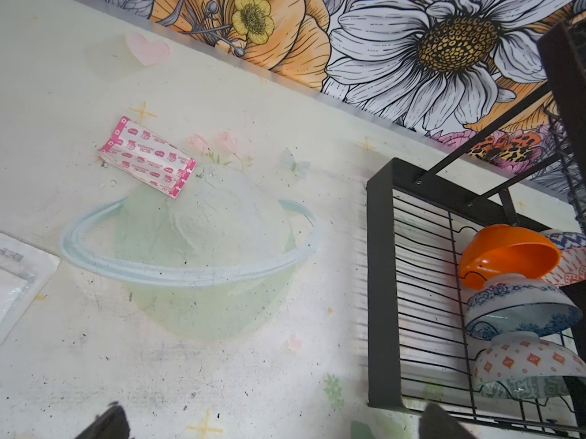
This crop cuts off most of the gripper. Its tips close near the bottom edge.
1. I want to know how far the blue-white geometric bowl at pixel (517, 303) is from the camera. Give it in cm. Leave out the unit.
33.8
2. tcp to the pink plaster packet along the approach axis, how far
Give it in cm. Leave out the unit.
28.0
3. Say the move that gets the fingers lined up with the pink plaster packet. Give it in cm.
left by 15.0, up by 3.6
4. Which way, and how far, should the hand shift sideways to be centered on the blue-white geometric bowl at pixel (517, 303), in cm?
right by 27.9
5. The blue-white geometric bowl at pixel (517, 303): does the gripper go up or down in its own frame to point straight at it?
down
